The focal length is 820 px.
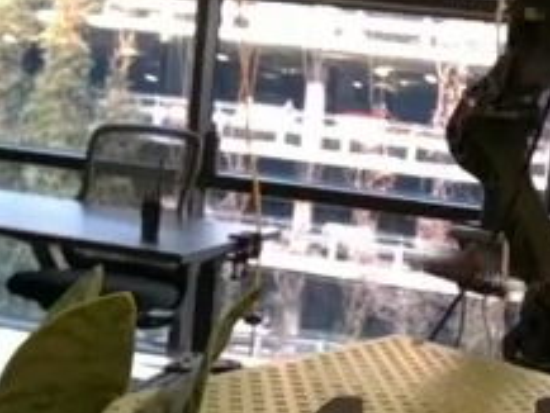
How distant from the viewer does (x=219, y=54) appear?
145.03 inches

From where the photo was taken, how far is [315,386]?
17.61 inches

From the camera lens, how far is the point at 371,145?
3.520 metres

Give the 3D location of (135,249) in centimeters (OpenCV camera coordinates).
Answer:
(-35.0, 11.4, 215.3)

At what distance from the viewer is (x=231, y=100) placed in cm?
367.6

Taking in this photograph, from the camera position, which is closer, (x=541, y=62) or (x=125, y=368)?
(x=125, y=368)

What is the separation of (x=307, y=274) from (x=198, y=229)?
112.0 cm

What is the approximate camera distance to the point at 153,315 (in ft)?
8.850

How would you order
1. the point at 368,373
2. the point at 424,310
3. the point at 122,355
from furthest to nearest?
1. the point at 424,310
2. the point at 368,373
3. the point at 122,355

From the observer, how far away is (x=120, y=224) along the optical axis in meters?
2.496

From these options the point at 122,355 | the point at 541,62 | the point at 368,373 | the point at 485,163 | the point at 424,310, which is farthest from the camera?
the point at 424,310

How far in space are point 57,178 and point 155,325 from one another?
4.323ft

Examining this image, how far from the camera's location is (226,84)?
368.0 centimetres

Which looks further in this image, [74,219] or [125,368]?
[74,219]

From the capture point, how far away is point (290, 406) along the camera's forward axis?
411 millimetres

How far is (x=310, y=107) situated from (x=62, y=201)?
1.233m

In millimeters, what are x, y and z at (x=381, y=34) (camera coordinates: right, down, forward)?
(453, -716, 3490)

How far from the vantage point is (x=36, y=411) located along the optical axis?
0.181 m

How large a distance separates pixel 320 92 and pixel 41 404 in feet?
11.287

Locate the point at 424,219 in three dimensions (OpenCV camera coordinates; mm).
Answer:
(641, 55, 3470)

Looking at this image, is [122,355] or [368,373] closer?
[122,355]

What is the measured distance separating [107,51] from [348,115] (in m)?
1.115

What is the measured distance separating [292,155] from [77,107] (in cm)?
100.8
